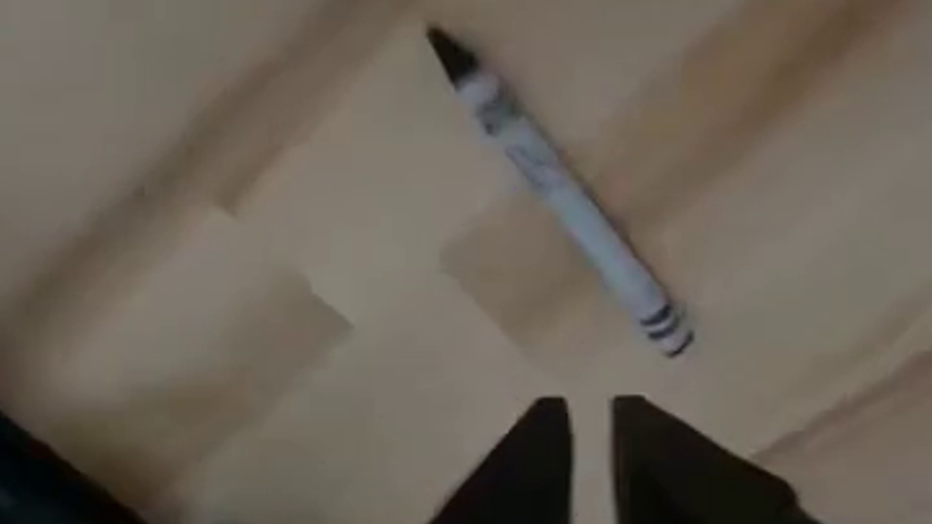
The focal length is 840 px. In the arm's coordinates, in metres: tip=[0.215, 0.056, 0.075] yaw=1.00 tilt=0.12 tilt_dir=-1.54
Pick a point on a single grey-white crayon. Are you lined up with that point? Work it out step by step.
Single grey-white crayon: at (556, 194)
Going straight down, the gripper lands at: (606, 218)
Gap right in the image ~ -0.012 m
Gap up in the image ~ 0.005 m
Image right, in the arm's axes = (cos(yaw), sin(yaw)) = (cos(1.00), sin(1.00)) = (0.540, 0.841)
Image up, in the arm's axes = (-sin(yaw), cos(yaw)) = (-0.841, 0.540)
Move = gap right * image right + gap up * image up = -0.012 * (0.540, 0.841) + 0.005 * (-0.841, 0.540) = (-0.011, -0.007) m
Target = tip + move = (0.215, 0.056) + (-0.011, -0.007) = (0.204, 0.049) m
Distance to move = sqrt((-0.011)**2 + (-0.007)**2) = 0.013 m
Lined up (within 0.02 m)? 0.013 < 0.02, so yes
